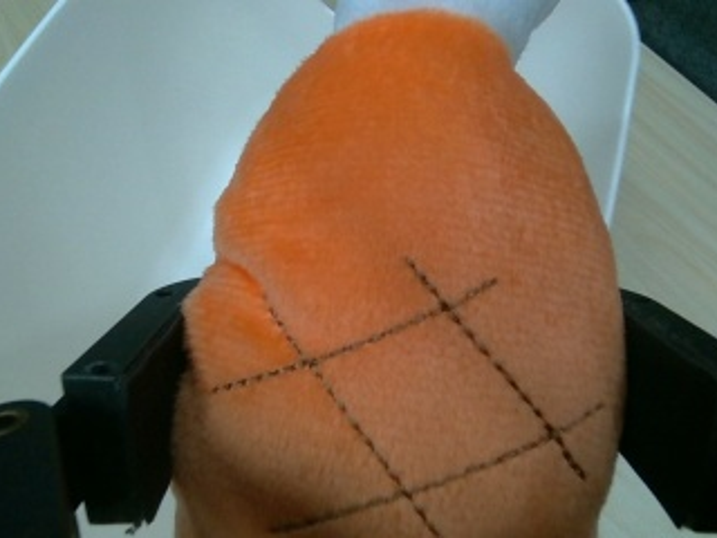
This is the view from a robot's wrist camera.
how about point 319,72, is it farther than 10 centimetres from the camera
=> Nope
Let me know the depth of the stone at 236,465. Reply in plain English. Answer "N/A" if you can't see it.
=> N/A
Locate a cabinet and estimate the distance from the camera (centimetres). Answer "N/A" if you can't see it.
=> N/A
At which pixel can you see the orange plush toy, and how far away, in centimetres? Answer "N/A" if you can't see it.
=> 408,326, 5.8 centimetres
